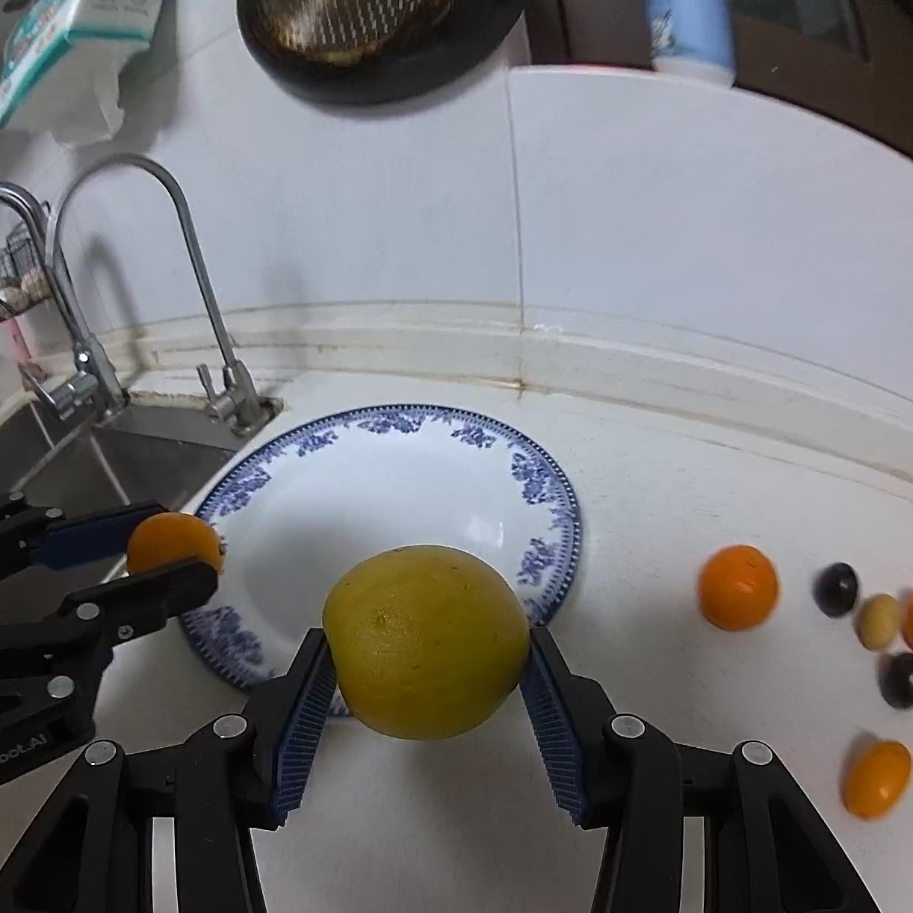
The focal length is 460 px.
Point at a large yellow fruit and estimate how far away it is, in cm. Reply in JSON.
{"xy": [426, 632], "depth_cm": 9.4}
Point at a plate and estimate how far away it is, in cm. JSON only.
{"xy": [347, 487], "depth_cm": 27.5}
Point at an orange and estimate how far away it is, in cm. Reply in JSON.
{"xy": [738, 581], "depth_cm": 16.4}
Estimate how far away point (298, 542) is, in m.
0.247
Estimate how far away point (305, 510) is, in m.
0.265
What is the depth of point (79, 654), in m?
0.092
